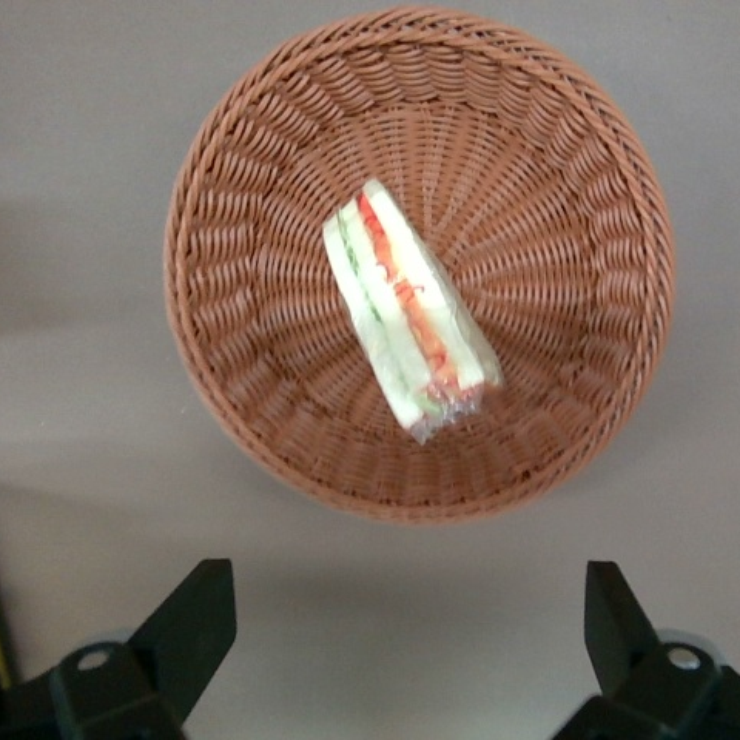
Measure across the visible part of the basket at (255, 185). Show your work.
Physical span ≈ 28.9 cm
Edges: (171, 328), (663, 205)
Span in pixels = √((663 − 171)² + (328 − 205)²) = 507 px
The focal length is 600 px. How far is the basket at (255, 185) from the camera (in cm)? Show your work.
Distance from the camera = focal length × physical span / span in pixels = 600 × 28.9 / 507 = 34.2 cm
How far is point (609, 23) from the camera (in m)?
0.352
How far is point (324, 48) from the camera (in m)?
0.308
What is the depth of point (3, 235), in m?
0.391
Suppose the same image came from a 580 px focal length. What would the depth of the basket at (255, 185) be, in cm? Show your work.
Distance from the camera = focal length × physical span / span in pixels = 580 × 28.9 / 507 = 33.1 cm
